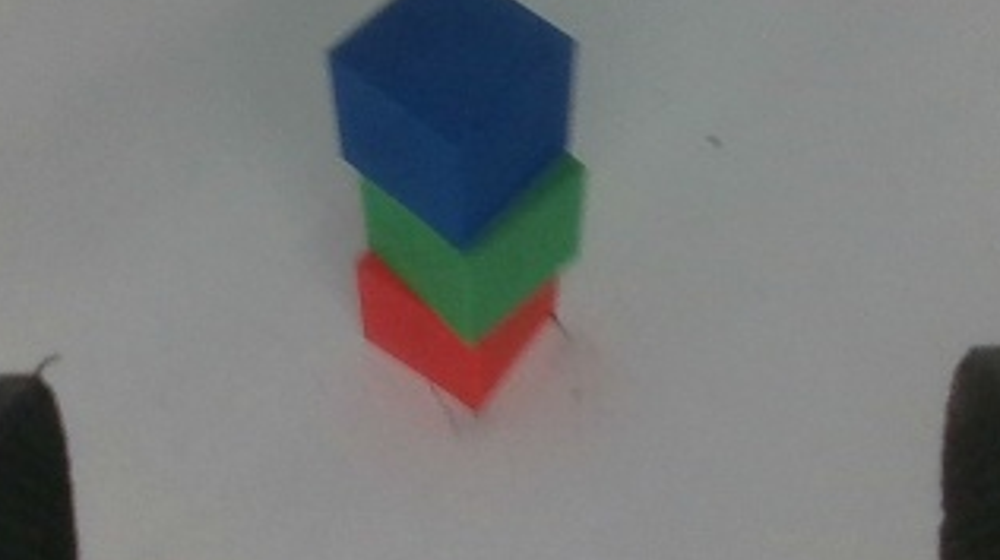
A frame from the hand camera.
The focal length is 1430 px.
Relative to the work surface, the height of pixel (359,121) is 124 mm.
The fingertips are 342 mm off the work surface.
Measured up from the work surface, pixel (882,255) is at 0 mm.
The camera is 455 mm above the work surface.
